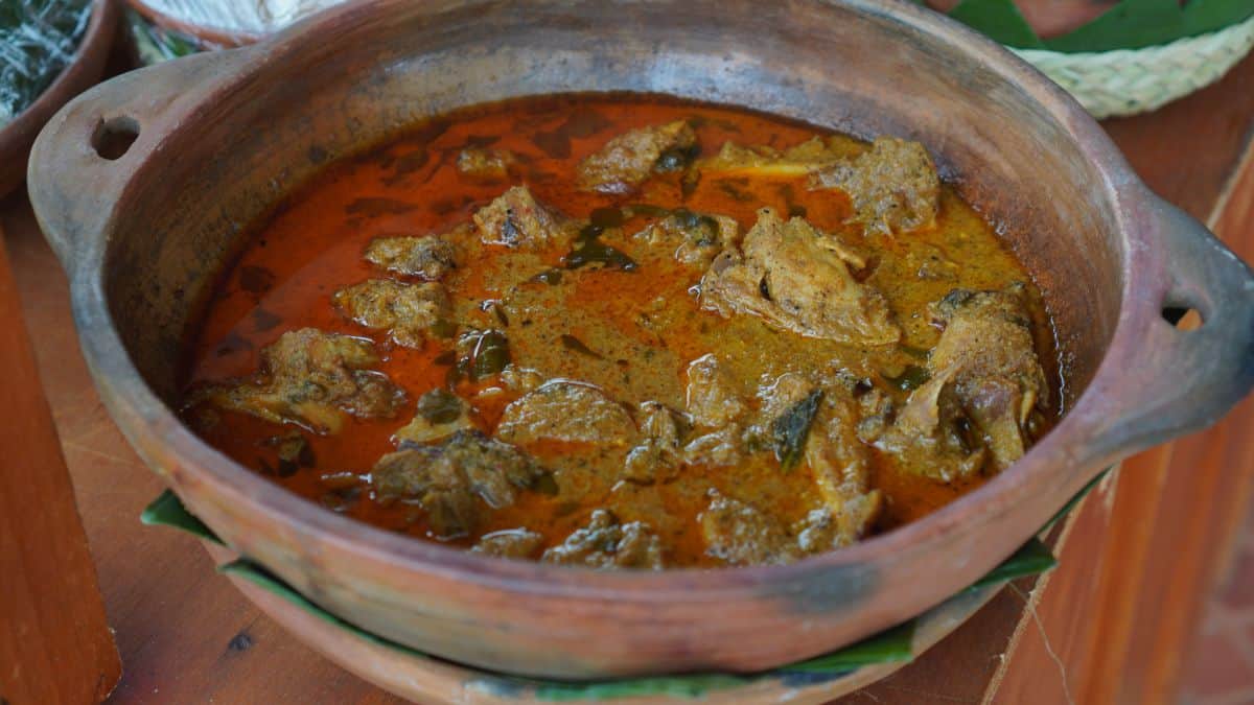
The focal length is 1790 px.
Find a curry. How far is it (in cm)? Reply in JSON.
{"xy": [623, 338], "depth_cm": 59.3}
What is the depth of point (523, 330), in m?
0.60
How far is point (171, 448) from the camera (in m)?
0.47
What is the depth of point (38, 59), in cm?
77.3
